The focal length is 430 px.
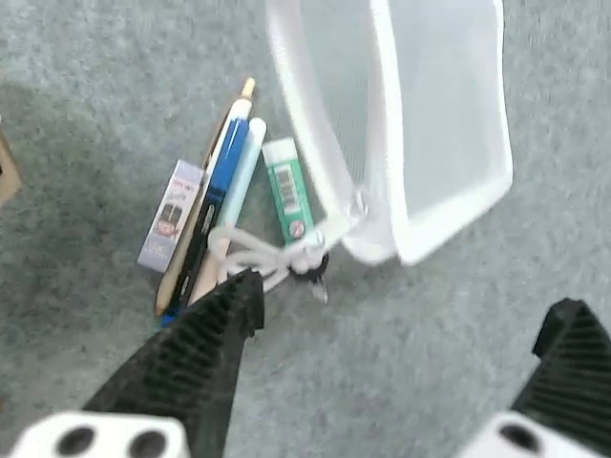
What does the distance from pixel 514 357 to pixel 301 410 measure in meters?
0.163

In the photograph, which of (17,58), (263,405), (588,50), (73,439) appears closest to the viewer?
(73,439)

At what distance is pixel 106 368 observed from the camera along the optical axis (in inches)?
9.50

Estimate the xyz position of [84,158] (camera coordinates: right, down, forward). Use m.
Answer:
(-0.115, -0.035, 0.232)

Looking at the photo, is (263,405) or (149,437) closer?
(149,437)

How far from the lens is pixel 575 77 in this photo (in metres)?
0.322

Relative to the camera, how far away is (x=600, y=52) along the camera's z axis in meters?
0.328

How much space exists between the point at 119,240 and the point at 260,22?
0.149 m

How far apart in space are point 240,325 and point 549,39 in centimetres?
32.2

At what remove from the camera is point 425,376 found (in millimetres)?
299

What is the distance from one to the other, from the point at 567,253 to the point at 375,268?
0.158 meters

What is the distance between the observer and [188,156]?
24.7 centimetres

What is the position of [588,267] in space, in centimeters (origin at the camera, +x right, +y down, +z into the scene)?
(22.1, 3.3, 33.5)

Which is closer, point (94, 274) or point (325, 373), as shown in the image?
point (94, 274)

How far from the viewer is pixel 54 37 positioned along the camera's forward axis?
0.225 metres

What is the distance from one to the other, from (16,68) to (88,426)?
21.7 centimetres

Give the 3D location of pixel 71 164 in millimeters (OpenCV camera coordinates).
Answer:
(-122, -32, 231)

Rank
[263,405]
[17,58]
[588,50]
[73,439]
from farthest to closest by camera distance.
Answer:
[588,50] → [263,405] → [17,58] → [73,439]

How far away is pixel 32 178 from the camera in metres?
0.226

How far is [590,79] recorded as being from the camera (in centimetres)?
32.6

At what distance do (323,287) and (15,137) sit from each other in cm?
18.8

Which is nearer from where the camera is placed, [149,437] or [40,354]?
[149,437]

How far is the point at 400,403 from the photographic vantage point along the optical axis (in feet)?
0.966
